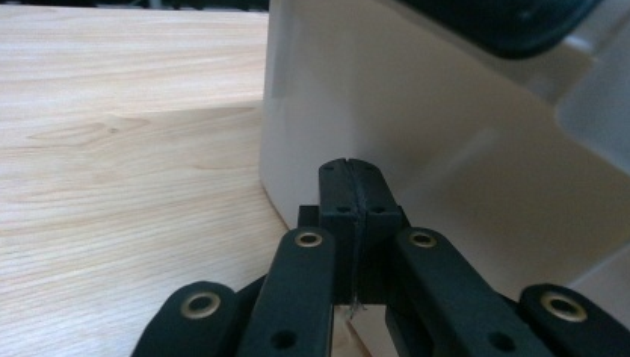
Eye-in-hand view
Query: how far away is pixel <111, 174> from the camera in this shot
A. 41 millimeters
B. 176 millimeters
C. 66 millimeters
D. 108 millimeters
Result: B.
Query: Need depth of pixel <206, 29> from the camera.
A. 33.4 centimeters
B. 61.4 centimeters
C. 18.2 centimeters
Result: A.
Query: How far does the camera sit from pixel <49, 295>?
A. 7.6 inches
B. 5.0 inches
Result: B.
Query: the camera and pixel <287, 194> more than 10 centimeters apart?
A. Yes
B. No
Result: A.
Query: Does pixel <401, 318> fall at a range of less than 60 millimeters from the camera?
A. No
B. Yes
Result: A.
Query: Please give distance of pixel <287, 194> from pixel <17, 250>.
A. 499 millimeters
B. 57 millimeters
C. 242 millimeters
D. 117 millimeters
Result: D.
